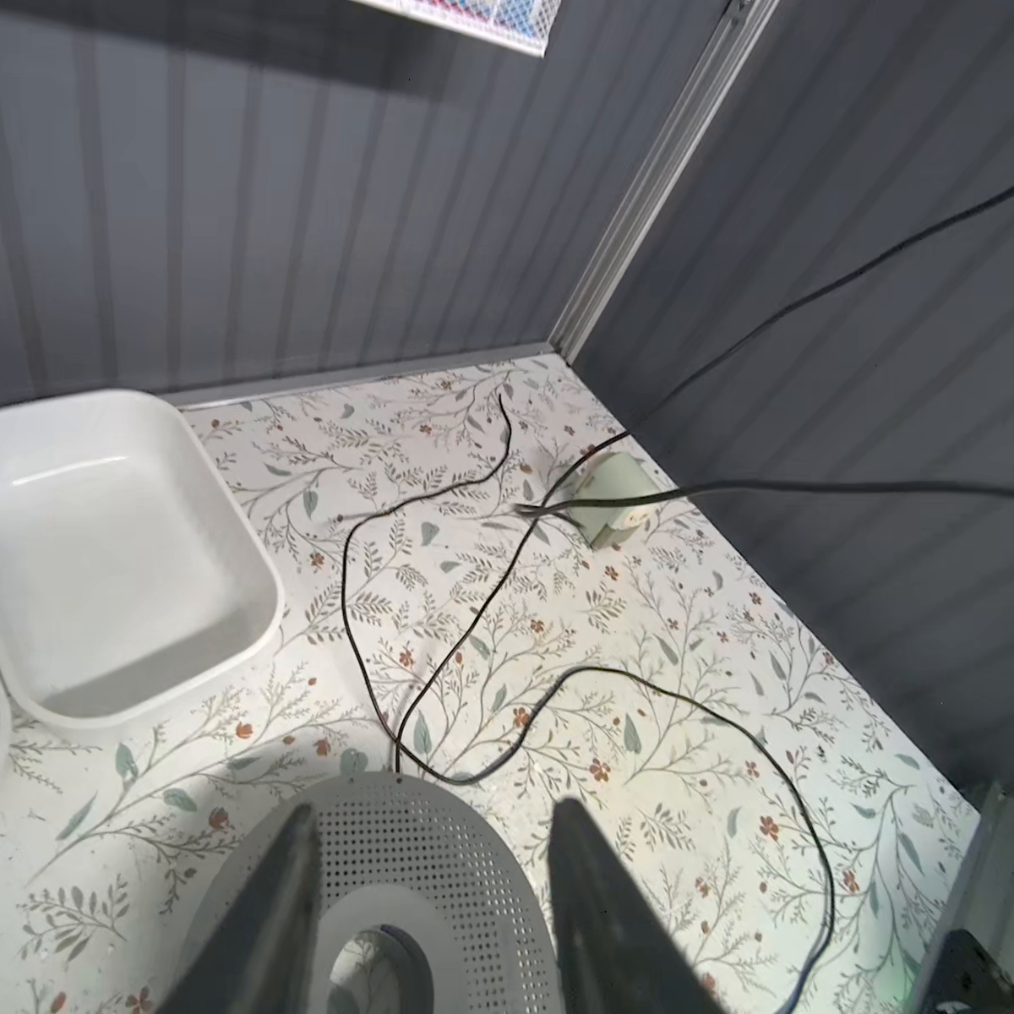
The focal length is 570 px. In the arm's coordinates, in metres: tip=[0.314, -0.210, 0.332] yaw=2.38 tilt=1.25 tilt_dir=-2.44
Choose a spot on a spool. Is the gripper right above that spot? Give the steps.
Spool: at (439, 868)
Spot straight below the gripper: below the picture
Gap right in the picture ≈ 0.085 m
Gap up in the picture ≈ 0.057 m
Picture right, in the arm's axes = (cos(yaw), sin(yaw)) = (cos(2.38), sin(2.38)) = (-0.724, 0.690)
Picture up, in the arm's axes = (-sin(yaw), cos(yaw)) = (-0.690, -0.724)
Move = gap right × picture right + gap up × picture up = 0.085 × (-0.724, 0.690) + 0.057 × (-0.690, -0.724) = (-0.101, 0.017) m
Goal = tip + move = (0.314, -0.210) + (-0.101, 0.017) = (0.213, -0.193) m
Length of the move = √((-0.101)² + 0.017²) = 0.102 m
Lined up (within 0.02 m)? 0.102 ≥ 0.02, so no
